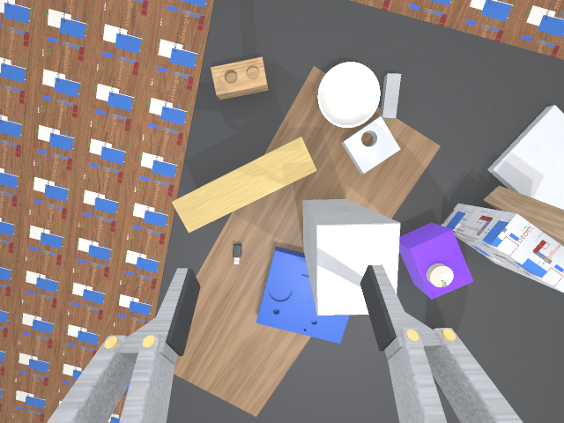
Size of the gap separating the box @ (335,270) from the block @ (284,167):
3.7 cm
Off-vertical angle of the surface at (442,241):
90 degrees
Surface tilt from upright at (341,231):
90 degrees
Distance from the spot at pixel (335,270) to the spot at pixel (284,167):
13.7 cm
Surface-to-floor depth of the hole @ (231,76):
1.1 cm
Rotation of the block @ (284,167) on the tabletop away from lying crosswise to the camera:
26 degrees
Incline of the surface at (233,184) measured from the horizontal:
0 degrees
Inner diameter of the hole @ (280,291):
3.8 cm
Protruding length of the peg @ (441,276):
1.0 cm
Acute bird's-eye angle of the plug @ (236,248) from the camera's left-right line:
87 degrees
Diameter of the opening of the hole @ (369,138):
2.4 cm
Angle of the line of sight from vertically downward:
9 degrees
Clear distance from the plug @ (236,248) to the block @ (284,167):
5.3 cm
